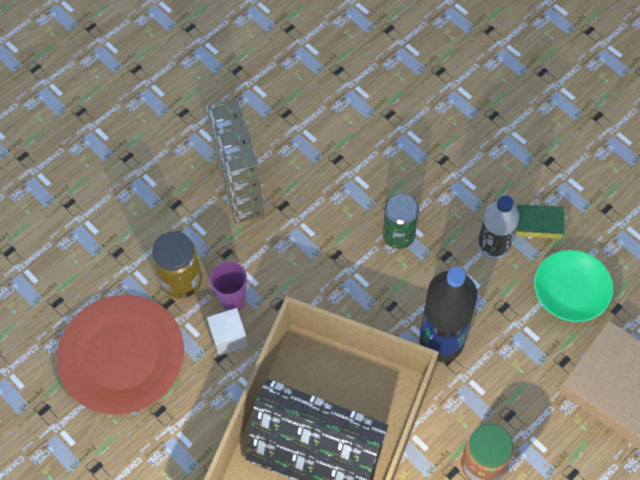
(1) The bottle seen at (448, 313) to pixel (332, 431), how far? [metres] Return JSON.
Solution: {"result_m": 0.29}
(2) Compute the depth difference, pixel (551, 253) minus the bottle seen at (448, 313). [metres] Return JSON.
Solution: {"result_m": 0.31}
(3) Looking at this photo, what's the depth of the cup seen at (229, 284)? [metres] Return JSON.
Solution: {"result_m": 2.32}
